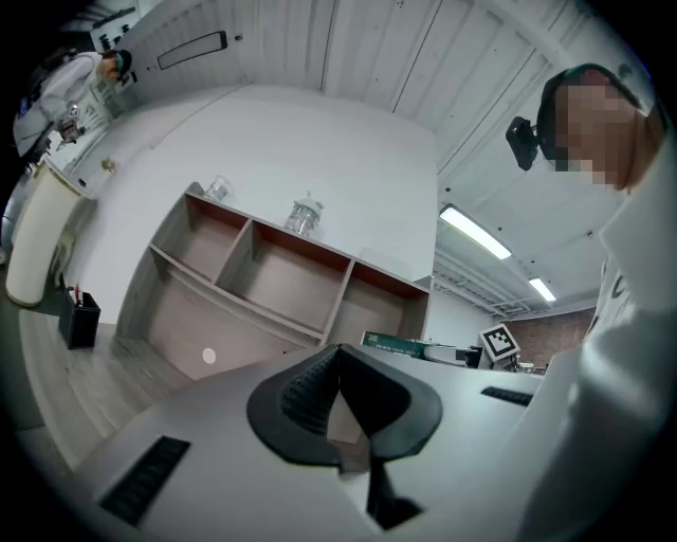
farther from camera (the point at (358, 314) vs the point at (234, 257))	point at (358, 314)
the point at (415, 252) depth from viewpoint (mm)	610
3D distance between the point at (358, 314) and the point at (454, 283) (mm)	3801
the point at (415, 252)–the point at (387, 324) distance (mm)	313
